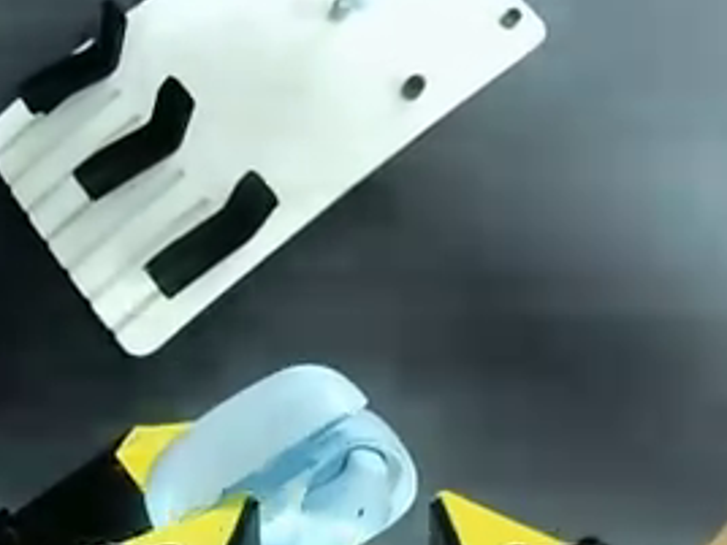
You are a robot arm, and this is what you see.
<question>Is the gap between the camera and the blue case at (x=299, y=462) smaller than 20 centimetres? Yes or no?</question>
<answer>yes</answer>
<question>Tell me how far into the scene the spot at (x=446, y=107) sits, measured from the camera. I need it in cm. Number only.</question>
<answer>30.1</answer>
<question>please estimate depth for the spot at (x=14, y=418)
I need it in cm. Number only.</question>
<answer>26.2</answer>
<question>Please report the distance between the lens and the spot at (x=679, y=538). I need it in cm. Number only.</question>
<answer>31.0</answer>
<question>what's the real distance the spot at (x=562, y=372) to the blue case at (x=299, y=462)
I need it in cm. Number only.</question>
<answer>23.4</answer>
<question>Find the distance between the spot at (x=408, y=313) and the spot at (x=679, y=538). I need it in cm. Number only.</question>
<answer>24.3</answer>
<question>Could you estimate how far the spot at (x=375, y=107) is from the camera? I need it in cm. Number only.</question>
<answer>29.5</answer>
